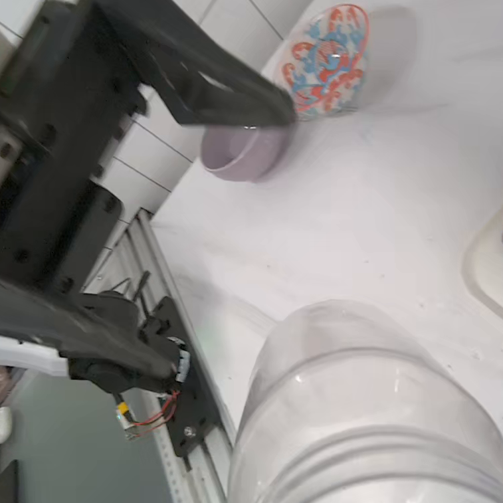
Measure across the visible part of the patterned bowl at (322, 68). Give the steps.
Actual size: about 12.1 cm
Edge pixels: (320, 115), (326, 10)
Size in the image = sqrt((326 - 320)^2 + (115 - 10)^2) = 105 px
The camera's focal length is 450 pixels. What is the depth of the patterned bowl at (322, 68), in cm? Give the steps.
Depth = focal length * actual size / size in the image = 450 * 12.1 / 105 = 51.9 cm
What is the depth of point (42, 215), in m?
0.178
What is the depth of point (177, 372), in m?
0.528
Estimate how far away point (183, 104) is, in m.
0.186
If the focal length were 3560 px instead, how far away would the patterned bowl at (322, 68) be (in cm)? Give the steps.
Depth = focal length * actual size / size in the image = 3560 * 12.1 / 105 = 410.2 cm
